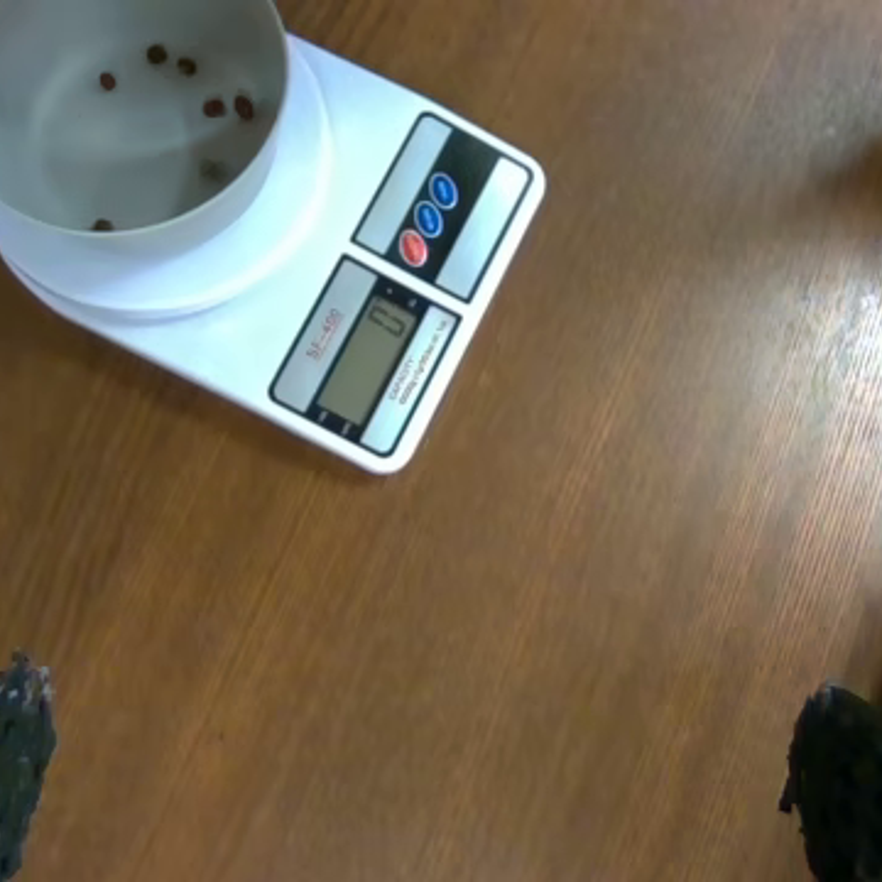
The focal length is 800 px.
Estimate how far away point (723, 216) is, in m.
0.362
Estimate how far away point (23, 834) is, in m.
0.090
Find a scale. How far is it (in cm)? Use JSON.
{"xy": [312, 317], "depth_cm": 32.3}
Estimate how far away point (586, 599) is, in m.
0.329
